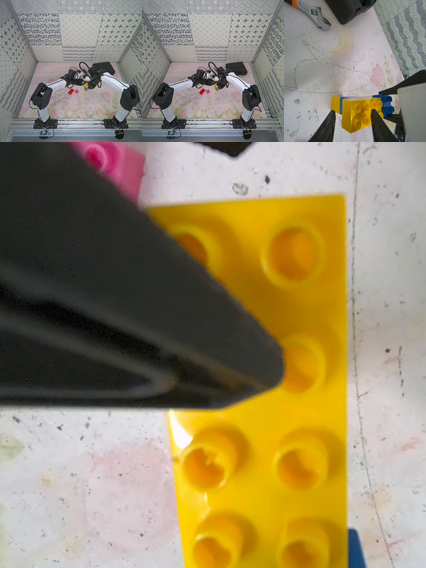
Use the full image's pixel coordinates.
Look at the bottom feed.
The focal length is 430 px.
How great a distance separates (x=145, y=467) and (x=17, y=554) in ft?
0.300

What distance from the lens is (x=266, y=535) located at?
7.7cm

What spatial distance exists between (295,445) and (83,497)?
0.186 metres

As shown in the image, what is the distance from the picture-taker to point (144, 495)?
0.222m

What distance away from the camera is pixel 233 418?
0.241 feet

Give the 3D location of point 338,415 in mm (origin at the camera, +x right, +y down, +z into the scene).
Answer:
(21, 10, 70)

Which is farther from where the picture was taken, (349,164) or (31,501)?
(31,501)

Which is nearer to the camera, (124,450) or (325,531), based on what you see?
(325,531)

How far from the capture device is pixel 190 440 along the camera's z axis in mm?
77

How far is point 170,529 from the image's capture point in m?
0.222

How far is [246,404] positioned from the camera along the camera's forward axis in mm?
72

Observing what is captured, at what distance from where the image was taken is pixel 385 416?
183 millimetres

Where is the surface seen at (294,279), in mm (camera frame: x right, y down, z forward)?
(13, -11, 65)

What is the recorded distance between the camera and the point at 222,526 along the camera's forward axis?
77 millimetres

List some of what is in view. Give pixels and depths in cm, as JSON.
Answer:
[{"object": "long yellow brick", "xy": [274, 426], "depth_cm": 7.2}]

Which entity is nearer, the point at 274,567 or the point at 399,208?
the point at 274,567

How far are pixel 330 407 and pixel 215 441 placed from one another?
2.0cm

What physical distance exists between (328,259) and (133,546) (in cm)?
20.5
